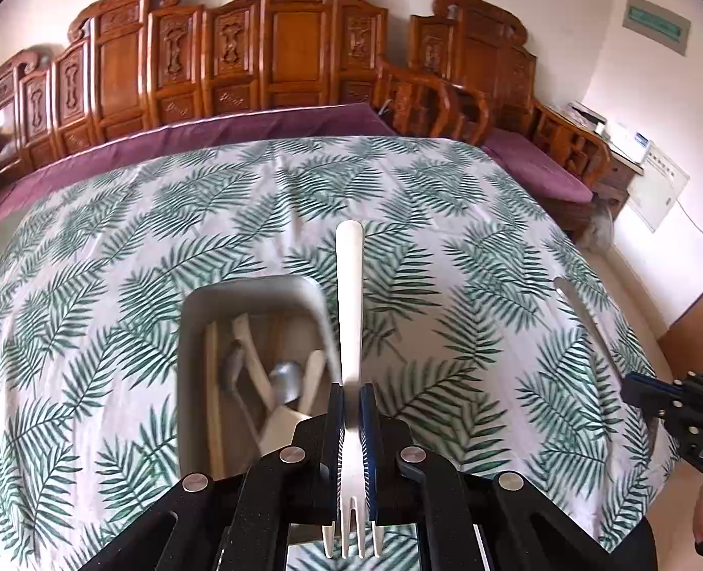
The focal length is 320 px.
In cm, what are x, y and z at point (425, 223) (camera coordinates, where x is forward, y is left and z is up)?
(43.8, -10.5, 9.0)

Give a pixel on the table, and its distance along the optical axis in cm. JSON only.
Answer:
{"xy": [96, 254], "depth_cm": 33.5}

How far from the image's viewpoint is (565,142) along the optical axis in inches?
41.94

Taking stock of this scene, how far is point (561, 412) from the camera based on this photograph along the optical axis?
26.3cm

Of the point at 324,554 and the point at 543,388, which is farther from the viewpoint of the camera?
the point at 543,388

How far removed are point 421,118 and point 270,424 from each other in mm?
898

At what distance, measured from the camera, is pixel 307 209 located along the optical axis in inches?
16.76

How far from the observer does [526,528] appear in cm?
4.4

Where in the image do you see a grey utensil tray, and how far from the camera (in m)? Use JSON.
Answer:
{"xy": [244, 292], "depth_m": 0.270}

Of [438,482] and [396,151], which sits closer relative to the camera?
[438,482]

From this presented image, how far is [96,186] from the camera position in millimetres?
451

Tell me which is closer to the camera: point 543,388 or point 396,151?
point 543,388

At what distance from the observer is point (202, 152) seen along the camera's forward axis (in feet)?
1.737

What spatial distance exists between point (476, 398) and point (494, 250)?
237 millimetres

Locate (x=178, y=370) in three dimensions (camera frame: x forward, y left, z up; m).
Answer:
(0.198, 0.127, -0.059)

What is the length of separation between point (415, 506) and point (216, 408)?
217mm

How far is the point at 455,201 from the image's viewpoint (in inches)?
19.42

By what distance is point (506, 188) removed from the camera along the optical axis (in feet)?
1.883

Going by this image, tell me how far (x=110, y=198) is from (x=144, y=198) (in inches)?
3.60

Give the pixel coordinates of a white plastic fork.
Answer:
(349, 295)
